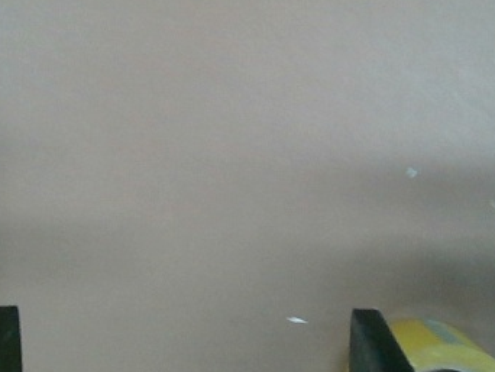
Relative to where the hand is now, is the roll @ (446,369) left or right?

right

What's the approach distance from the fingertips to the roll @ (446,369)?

~21.4 centimeters

